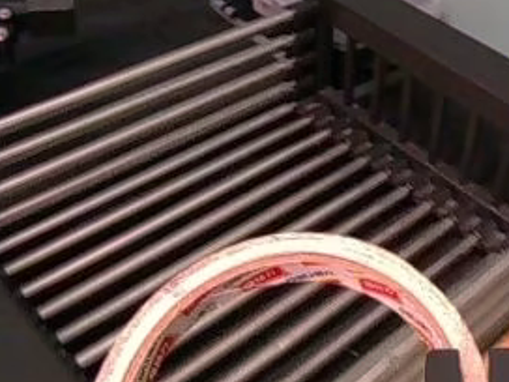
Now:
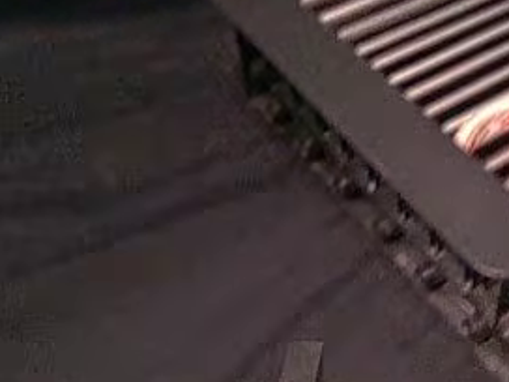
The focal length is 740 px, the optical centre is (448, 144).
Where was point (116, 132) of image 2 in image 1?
out of view
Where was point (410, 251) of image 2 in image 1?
out of view
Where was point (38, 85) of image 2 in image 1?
out of view
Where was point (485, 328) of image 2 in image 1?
out of view
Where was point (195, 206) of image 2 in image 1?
out of view
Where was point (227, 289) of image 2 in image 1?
out of view
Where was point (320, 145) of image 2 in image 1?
out of view
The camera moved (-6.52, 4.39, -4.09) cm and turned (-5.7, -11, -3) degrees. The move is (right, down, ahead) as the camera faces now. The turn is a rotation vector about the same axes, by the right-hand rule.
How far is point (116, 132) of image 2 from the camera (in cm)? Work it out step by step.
In image 1: out of view, so can't triangulate
Depth ≈ 38.9 cm
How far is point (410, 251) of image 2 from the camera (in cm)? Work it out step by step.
In image 1: out of view, so can't triangulate
Depth ≈ 33.2 cm
